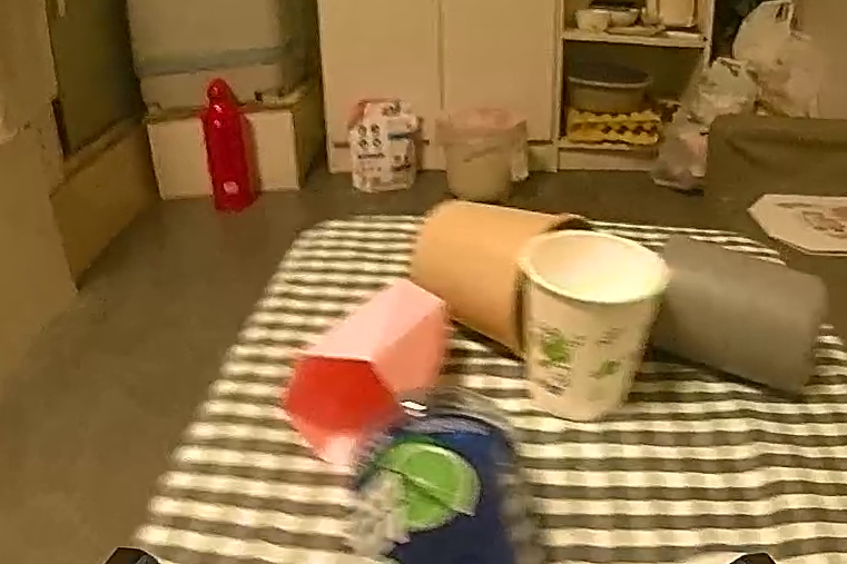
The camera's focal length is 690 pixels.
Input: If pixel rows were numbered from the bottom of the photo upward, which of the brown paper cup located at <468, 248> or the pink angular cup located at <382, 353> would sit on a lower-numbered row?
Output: the pink angular cup
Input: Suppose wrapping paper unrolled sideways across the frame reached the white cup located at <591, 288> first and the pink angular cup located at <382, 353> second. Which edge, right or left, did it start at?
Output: right
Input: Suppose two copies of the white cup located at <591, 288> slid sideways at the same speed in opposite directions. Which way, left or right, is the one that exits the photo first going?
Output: right
